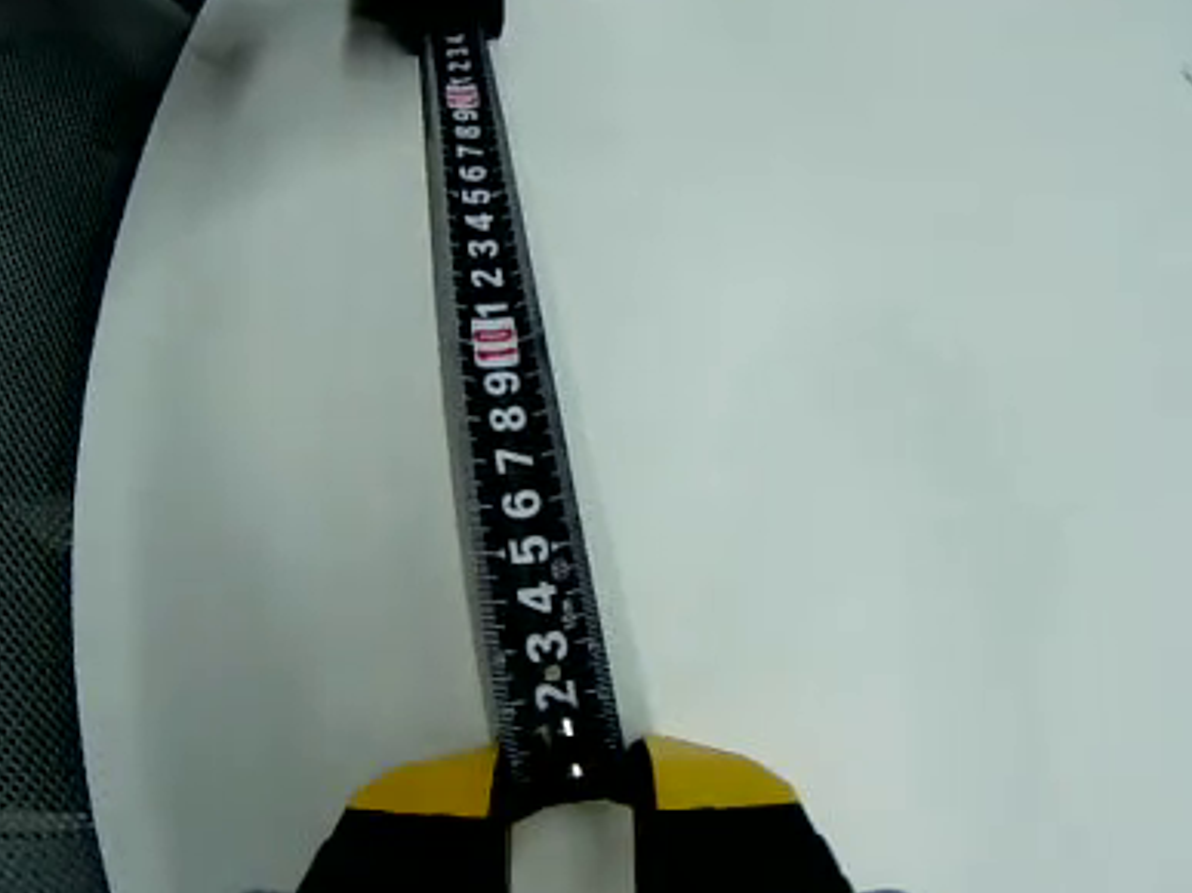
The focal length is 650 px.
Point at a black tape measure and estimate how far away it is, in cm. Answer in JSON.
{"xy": [543, 654], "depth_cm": 12.2}
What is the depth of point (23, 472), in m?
0.160
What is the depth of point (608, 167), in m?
0.187
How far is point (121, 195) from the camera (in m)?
0.226
